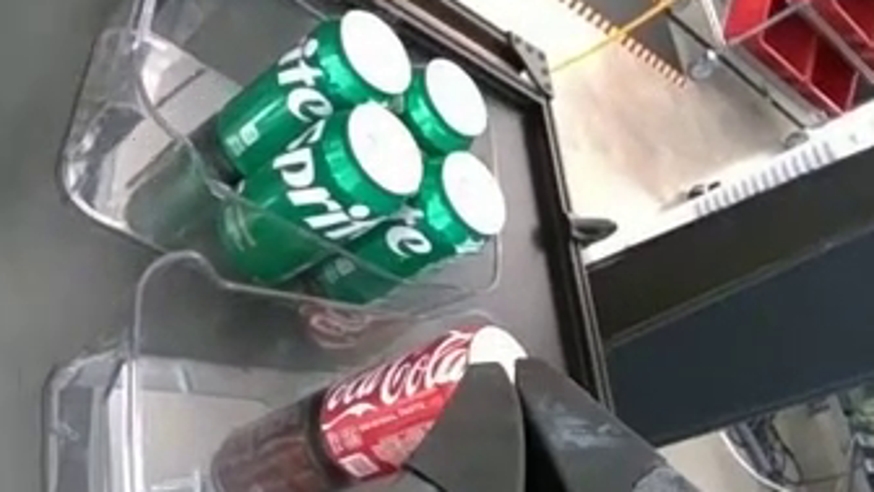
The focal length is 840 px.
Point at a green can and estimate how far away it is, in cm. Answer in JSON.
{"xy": [342, 178], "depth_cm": 44.8}
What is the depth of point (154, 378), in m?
0.449
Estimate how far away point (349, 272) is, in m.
0.512
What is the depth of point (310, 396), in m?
0.522
